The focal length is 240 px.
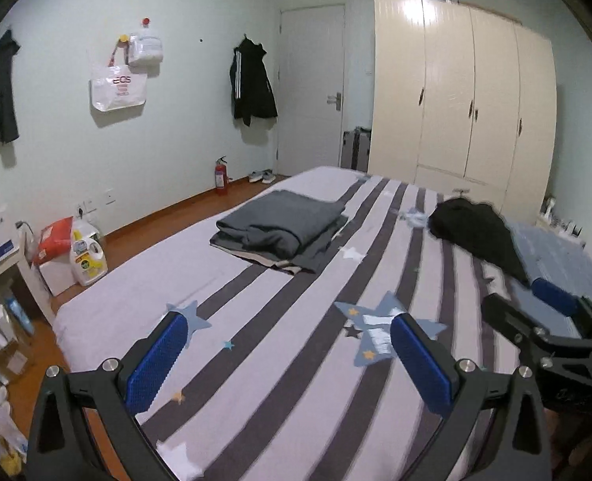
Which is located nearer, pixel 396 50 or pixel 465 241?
pixel 465 241

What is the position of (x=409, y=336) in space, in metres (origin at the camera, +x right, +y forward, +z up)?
(0.049, 0.091, -0.042)

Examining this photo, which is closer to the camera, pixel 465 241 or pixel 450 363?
pixel 450 363

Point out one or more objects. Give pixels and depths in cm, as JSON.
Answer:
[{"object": "bed", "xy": [256, 377], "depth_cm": 29.5}]

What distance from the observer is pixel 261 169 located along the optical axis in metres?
2.77

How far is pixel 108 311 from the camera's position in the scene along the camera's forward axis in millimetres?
363

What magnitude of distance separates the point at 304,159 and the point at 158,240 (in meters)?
1.84

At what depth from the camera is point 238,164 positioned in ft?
7.96

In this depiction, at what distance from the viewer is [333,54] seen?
1955mm

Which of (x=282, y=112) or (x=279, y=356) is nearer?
(x=279, y=356)

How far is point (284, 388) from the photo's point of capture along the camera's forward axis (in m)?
0.28

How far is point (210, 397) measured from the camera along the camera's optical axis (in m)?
0.26

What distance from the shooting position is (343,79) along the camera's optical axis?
80.71 inches

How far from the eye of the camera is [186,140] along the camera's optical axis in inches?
70.10

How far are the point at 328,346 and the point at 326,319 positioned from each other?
0.196 feet

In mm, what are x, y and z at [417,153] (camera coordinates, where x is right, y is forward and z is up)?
(920, 1590, 659)

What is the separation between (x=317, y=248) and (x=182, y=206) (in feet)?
5.80

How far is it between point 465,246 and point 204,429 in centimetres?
77.9
